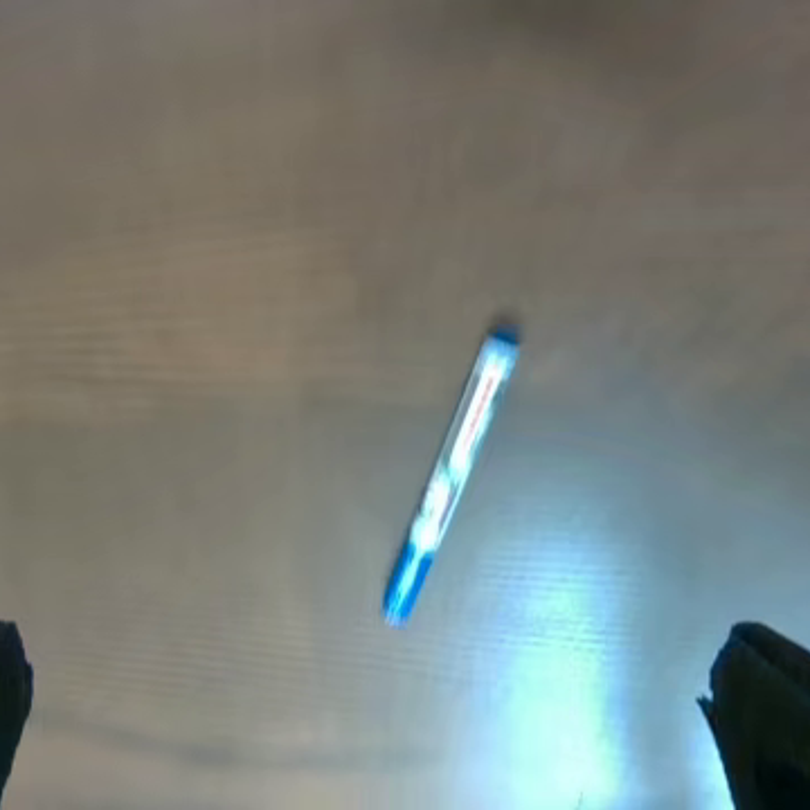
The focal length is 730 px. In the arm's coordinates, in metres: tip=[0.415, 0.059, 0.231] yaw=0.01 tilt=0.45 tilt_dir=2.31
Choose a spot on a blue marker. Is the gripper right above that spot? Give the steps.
Blue marker: at (491, 374)
Going straight down, the gripper lands at: (527, 420)
Offset right in the picture ≈ -0.016 m
Offset up in the picture ≈ 0.020 m
Picture right, in the arm's axes = (cos(yaw), sin(yaw)) = (cos(0.01), sin(0.01)) = (1.000, 0.010)
Picture up, in the arm's axes = (-sin(yaw), cos(yaw)) = (-0.010, 1.000)
Move = offset right · picture right + offset up · picture up = -0.016 · (1.000, 0.010) + 0.020 · (-0.010, 1.000) = (-0.016, 0.020) m
Target = tip + move = (0.415, 0.059) + (-0.016, 0.020) = (0.399, 0.079) m
Length of the move = √((-0.016)² + 0.020²) = 0.026 m
Lined up (within 0.02 m)? 0.026 ≥ 0.02, so no
